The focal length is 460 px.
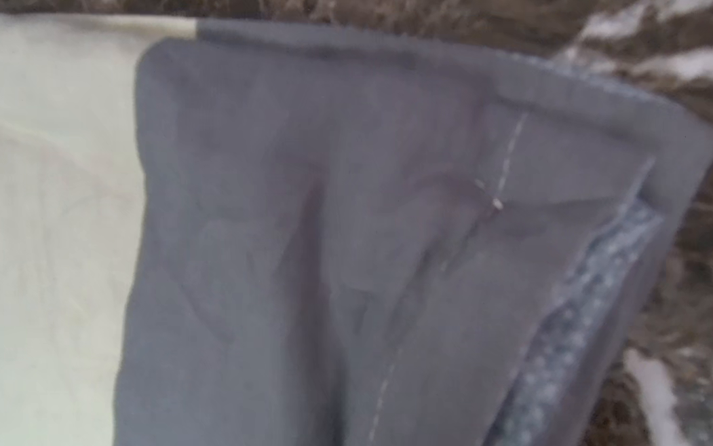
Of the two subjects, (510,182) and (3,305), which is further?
(3,305)

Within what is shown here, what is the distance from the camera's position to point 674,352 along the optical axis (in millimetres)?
79

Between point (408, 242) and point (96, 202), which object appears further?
point (96, 202)

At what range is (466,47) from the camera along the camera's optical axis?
3.76 inches

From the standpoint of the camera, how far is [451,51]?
0.096m

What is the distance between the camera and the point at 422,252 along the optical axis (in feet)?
0.287

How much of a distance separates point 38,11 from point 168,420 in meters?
0.110

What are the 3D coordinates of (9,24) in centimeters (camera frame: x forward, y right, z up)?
(12.9, -8.7, 4.6)

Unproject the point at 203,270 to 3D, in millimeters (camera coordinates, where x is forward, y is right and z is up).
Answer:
(99, -32, -10)

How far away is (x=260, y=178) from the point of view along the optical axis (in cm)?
9.9

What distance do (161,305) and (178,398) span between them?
0.019 m

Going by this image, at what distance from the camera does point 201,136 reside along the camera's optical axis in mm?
104

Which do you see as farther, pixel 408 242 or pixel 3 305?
pixel 3 305

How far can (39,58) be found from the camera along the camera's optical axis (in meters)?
0.122

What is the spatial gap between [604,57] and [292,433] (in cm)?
9.3

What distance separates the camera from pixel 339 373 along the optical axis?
0.302ft

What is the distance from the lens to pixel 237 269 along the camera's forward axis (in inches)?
3.82

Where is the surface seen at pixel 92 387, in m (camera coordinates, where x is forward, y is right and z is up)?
(0.103, -0.059, -0.035)

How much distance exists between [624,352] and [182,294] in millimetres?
91

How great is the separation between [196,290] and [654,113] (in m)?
0.096

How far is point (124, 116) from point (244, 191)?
0.036 m
